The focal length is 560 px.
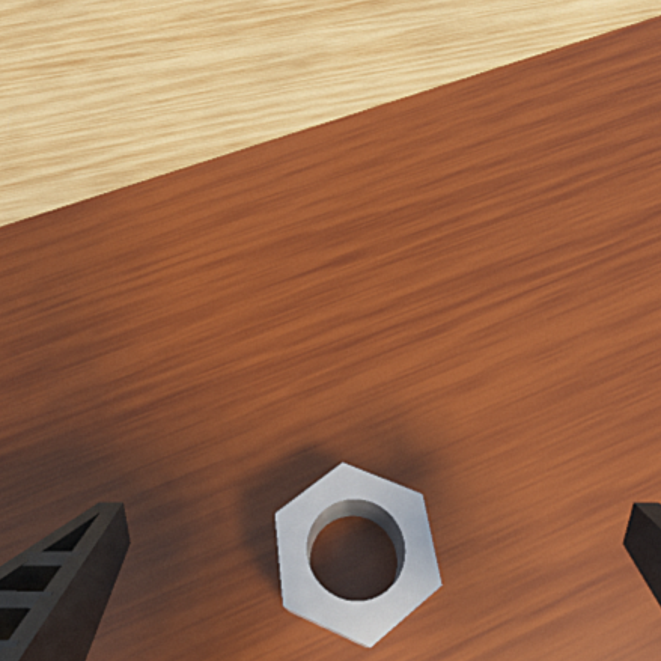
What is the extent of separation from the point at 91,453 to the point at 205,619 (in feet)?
0.205

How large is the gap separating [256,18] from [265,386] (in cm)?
20.4

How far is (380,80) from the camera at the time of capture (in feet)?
0.857

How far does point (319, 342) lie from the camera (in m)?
0.190

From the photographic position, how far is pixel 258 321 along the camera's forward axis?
19.4 centimetres

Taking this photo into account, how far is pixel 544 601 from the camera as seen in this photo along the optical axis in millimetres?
148

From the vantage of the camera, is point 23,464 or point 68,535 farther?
point 23,464

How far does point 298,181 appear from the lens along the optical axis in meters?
0.228

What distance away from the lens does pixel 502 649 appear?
0.142m

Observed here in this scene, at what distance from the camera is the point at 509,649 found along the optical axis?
5.58 inches

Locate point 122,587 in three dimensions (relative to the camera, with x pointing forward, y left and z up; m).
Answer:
(0.150, 0.058, -0.072)

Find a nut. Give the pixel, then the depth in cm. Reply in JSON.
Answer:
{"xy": [380, 509], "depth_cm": 14.4}

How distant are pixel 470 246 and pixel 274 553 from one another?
12.9 centimetres

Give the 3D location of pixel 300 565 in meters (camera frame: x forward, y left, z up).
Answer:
(0.134, 0.008, -0.058)

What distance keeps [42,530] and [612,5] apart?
0.337m

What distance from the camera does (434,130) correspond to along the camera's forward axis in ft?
0.795

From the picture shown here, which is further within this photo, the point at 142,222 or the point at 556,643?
the point at 142,222

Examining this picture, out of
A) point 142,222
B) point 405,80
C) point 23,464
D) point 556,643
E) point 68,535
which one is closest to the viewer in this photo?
point 68,535
